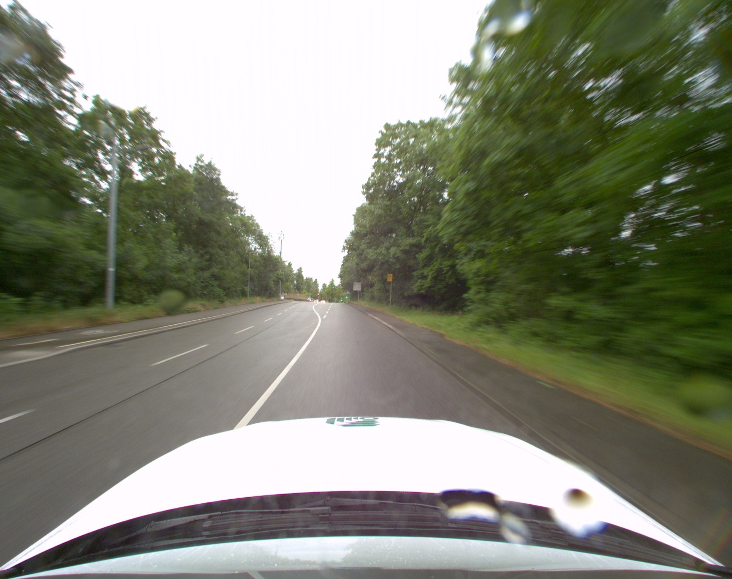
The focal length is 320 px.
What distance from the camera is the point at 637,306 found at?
7.16 meters

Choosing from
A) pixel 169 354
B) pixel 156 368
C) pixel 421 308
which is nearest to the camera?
pixel 156 368

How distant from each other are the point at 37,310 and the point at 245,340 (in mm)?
7967

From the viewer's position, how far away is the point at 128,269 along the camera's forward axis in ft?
57.5

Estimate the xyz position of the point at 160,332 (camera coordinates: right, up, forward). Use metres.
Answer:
(-8.63, -1.79, 12.98)

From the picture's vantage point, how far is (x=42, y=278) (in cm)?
1278

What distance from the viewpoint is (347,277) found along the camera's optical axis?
2496 inches

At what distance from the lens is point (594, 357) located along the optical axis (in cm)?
709

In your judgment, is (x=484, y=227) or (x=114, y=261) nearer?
(x=484, y=227)

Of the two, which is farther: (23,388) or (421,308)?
(421,308)

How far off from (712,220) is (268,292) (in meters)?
70.8

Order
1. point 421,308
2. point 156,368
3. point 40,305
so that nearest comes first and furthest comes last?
point 156,368, point 40,305, point 421,308

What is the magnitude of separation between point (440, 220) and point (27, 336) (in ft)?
46.1

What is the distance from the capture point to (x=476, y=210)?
991 centimetres

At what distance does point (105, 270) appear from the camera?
55.3ft

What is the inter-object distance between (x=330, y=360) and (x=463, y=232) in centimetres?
573

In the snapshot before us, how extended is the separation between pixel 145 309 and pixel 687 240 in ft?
71.0

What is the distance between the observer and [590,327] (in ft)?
25.0

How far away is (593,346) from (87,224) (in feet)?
62.1

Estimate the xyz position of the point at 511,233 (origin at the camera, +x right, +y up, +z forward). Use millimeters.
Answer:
(3918, 1495, 9037)

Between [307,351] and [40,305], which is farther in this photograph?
[40,305]

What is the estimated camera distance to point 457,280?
2467 cm

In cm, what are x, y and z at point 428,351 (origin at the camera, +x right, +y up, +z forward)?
(154, -154, 814)
